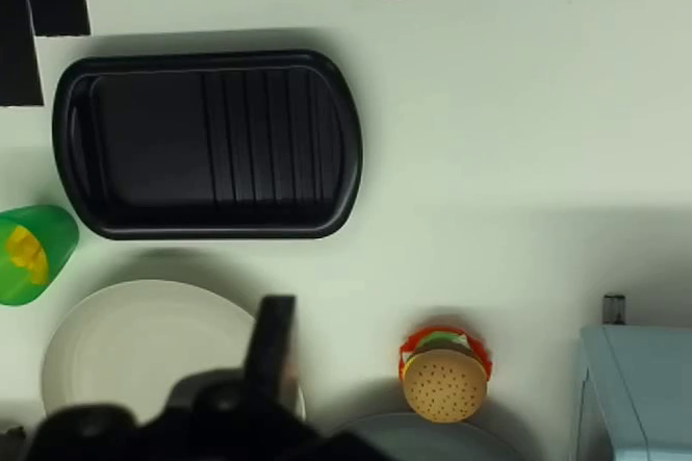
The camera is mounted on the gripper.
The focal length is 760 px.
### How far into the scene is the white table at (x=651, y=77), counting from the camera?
approximately 0.579 metres

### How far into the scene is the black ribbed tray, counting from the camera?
approximately 0.639 metres

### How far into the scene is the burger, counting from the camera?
approximately 0.619 metres

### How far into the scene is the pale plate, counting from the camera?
approximately 0.709 metres

